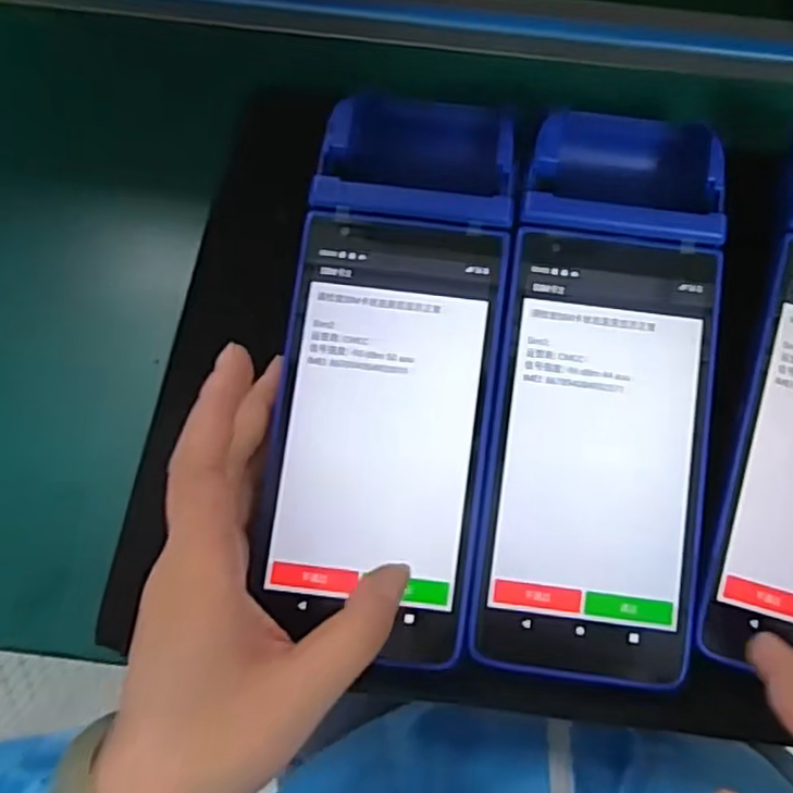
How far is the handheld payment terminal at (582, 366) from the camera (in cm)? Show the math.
Endpoints: (629, 116), (575, 680)
Actual span ≈ 21.5 cm
Span in pixels = √((629 - 575)² + (680 - 116)²) = 567 px
Focal length ≈ 710 px
Distance = focal length · actual span / span in pixels = 710 · 21.5 / 567 = 26.9 cm
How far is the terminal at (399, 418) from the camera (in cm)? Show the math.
Endpoints: (450, 104), (381, 663)
Actual span ≈ 22.2 cm
Span in pixels = √((450 - 381)² + (663 - 104)²) = 563 px
Distance = focal length · actual span / span in pixels = 710 · 22.2 / 563 = 28.0 cm
